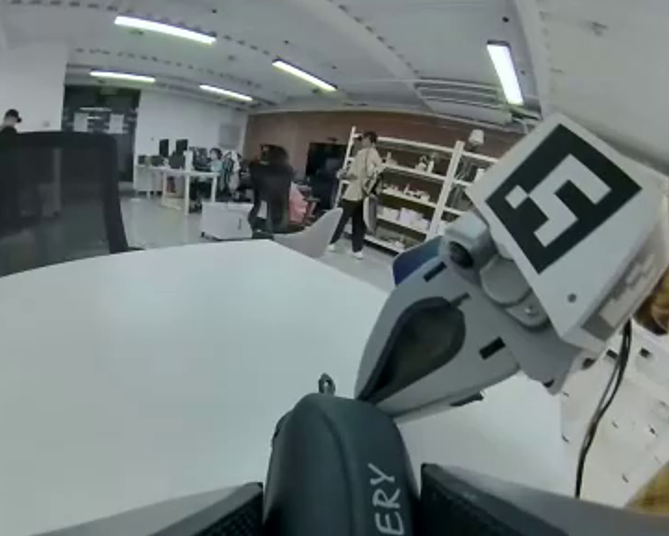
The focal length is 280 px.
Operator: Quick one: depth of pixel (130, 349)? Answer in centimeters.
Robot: 19.9 centimeters
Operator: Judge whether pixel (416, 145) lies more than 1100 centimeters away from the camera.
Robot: no
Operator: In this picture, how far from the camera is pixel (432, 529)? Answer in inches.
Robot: 2.9 inches
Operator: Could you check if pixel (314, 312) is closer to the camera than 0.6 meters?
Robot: yes
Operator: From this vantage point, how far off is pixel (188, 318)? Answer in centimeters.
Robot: 26.6 centimeters
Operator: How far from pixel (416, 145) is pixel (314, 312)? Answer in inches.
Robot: 181.6 inches
